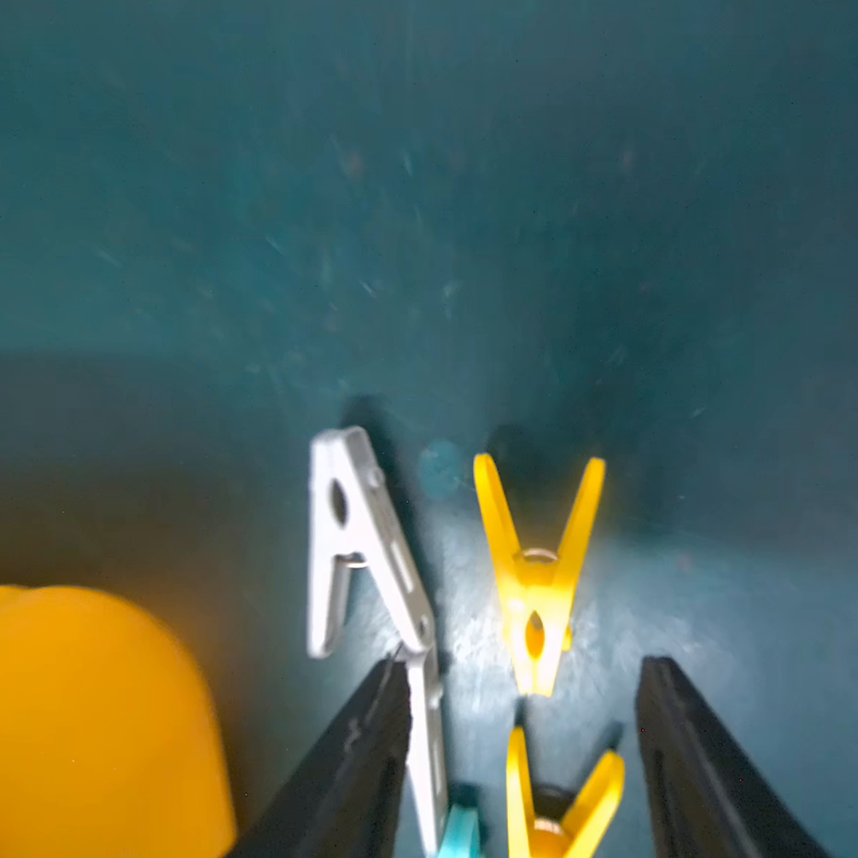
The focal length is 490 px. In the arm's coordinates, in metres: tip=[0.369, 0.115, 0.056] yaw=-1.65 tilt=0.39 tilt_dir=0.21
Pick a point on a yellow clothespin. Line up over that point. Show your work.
Yellow clothespin: at (534, 575)
Going straight down, the gripper lands at: (532, 634)
Offset right in the image ≈ 0.001 m
Offset up in the image ≈ 0.013 m
Image right, in the arm's axes = (cos(yaw), sin(yaw)) = (cos(-1.65), sin(-1.65)) = (-0.079, -0.997)
Image up, in the arm's axes = (-sin(yaw), cos(yaw)) = (0.997, -0.079)
Move = offset right × image right + offset up × image up = 0.001 × (-0.079, -0.997) + 0.013 × (0.997, -0.079) = (0.013, -0.002) m
Target = tip + move = (0.369, 0.115) + (0.013, -0.002) = (0.382, 0.113) m
Distance to move = √(0.013² + (-0.002)²) = 0.013 m
Lined up before the move (within 0.02 m)? 0.013 < 0.02, so yes
